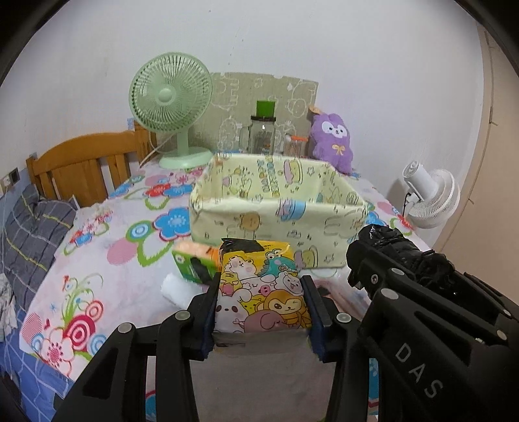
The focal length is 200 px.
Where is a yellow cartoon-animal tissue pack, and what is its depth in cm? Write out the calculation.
Pixel: (260, 293)
Endpoints: (218, 291), (303, 297)
Size in the image = sqrt((303 - 218)**2 + (297 - 291)**2) = 85 px
Real size ~ 4.3 cm
Distance = focal length * real size / size in the image = 200 * 4.3 / 85 = 10.1 cm
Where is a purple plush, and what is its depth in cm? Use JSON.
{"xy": [328, 130], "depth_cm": 54.8}
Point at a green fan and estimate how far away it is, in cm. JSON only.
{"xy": [172, 90], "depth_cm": 34.0}
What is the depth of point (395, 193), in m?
0.800
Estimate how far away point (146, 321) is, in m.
0.171
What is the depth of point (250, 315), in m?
0.087
